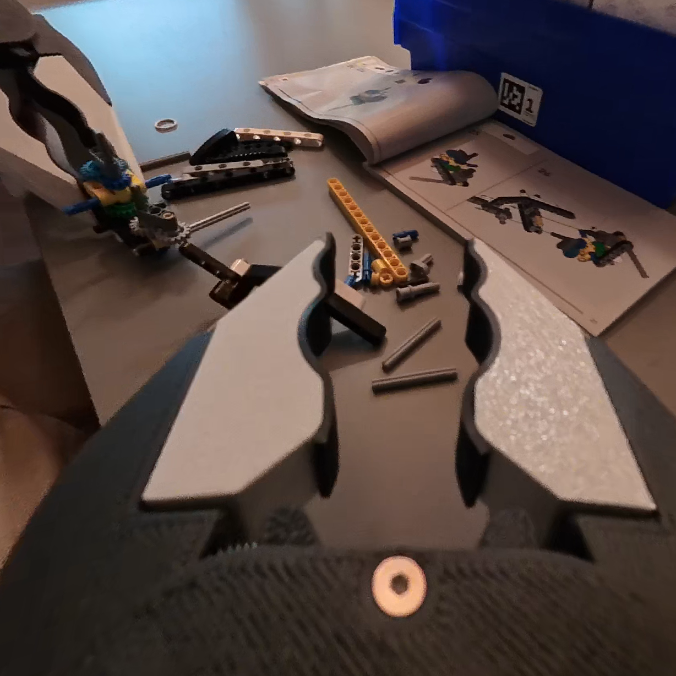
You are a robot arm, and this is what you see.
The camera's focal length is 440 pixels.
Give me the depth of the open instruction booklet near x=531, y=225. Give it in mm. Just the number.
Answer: 255
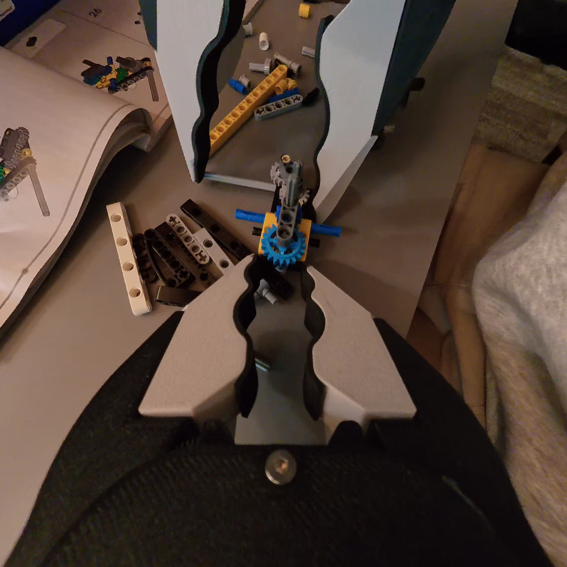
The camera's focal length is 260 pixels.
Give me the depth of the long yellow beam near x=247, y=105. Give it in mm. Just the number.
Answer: 185
